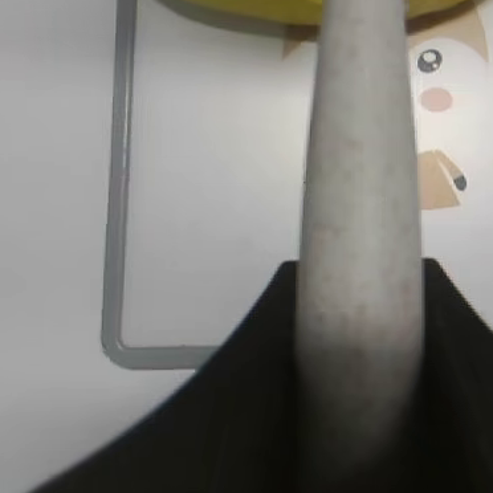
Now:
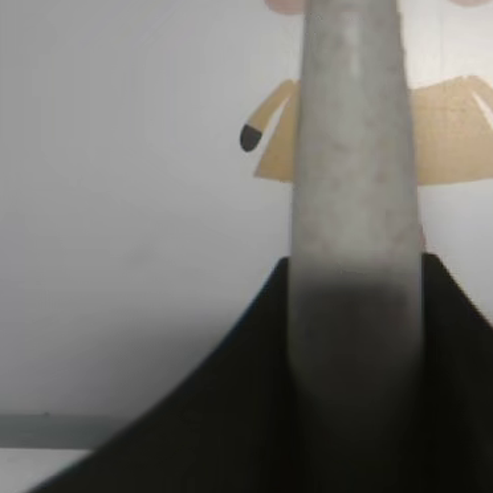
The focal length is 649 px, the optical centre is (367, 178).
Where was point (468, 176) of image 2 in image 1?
[435, 205]
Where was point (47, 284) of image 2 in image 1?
[183, 267]
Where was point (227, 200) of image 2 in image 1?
[296, 217]
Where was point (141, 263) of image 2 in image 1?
[243, 254]
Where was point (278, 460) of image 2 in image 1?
on the gripper
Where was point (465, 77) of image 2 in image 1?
[433, 151]
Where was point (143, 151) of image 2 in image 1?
[246, 188]
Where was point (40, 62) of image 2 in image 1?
[181, 133]
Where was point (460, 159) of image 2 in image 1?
[430, 196]
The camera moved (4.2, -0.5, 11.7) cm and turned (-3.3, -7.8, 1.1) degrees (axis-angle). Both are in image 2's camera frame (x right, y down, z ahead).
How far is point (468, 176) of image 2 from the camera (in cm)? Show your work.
In image 1: (435, 205)
Lens distortion: small
Without the rotation = (435, 205) rotated by (3.3, 7.8, -1.1) degrees = (526, 166)
Shift in x = 526 - 468 = 58 px
Pixels from centre = 526 - 367 = 159 px
Depth = (focal length * move right - pixels from centre * move ahead) / shift = (649 * 4.2 - 159 * 11.7) / 58 = (2725.8 - 1860.3) / 58 = 865.5 / 58 = 14.9 cm
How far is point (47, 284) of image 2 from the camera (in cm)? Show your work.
In image 1: (183, 267)
Lens distortion: small
Without the rotation = (183, 267) rotated by (3.3, 7.8, -1.1) degrees = (278, 230)
Shift in x = 278 - 47 = 231 px
Pixels from centre = 278 - 367 = -89 px
Depth = (focal length * move right - pixels from centre * move ahead) / shift = (649 * 4.2 - (-89) * 11.7) / 231 = (2725.8 - (-1041.3)) / 231 = 3767.1 / 231 = 16.3 cm
